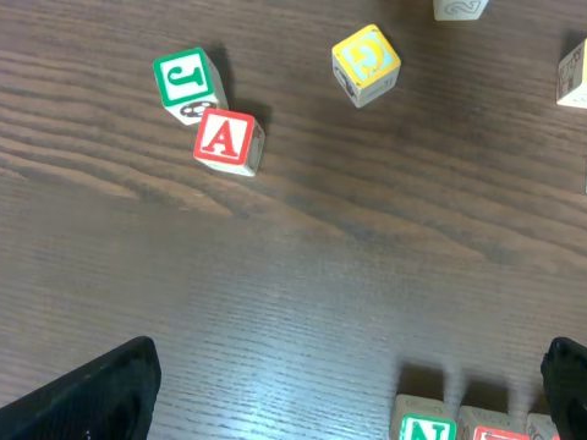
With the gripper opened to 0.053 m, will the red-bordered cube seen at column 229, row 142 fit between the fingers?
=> yes
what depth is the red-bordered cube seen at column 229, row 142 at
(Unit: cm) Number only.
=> 22.3
